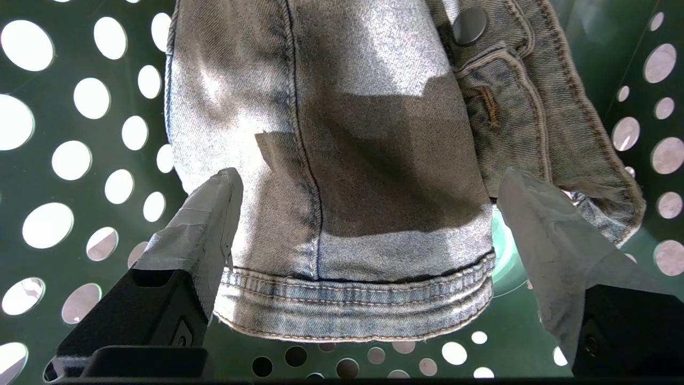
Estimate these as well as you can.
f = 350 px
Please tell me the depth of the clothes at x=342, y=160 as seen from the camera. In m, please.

0.136 meters

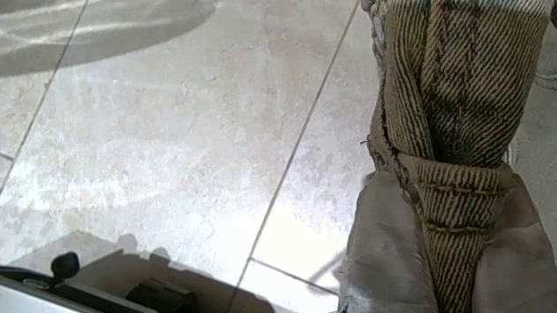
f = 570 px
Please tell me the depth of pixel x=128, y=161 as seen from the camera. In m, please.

0.788 meters

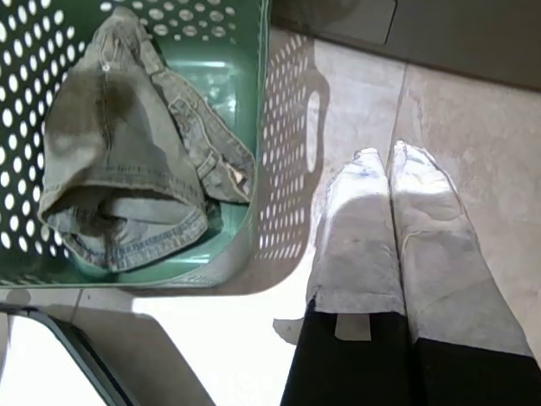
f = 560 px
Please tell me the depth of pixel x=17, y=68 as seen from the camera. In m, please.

0.577 meters

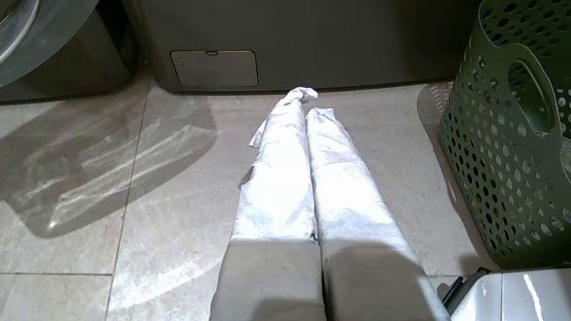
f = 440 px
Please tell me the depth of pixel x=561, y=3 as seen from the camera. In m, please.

0.680 meters

